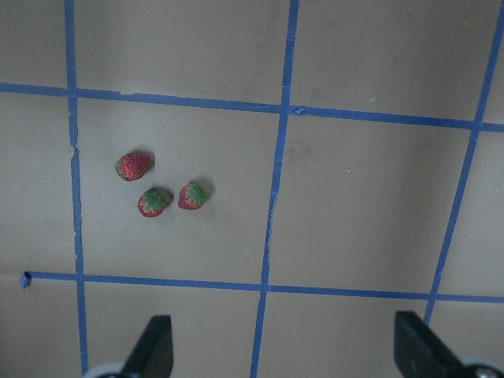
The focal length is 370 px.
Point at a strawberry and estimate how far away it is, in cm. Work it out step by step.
Pixel: (131, 165)
Edge pixels: (115, 167), (148, 167)
Size in pixels = 148 - 115 = 33 px
Actual size ≈ 3.6 cm
Depth = focal length × actual size / size in pixels = 370 × 3.6 / 33 = 40.4 cm
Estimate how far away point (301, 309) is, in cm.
50.4
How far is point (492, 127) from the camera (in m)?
0.441
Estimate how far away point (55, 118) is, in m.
0.419
